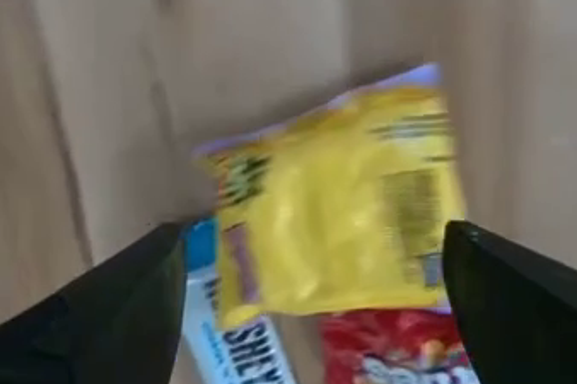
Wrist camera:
Query: Cropping steadily from the left border, which object starts losing pixels first: the blue-and-white bar at [246, 364] or the red packet at [410, 376]?
Result: the blue-and-white bar
Query: Suppose the blue-and-white bar at [246, 364] and the yellow packet at [342, 198] switched positions. On which side of the yellow packet at [342, 198] would the blue-and-white bar at [246, 364] then be, left or right?
Result: right
Query: Facing the same way as the lens, would the red packet at [410, 376] be off to your right or left?
Result: right
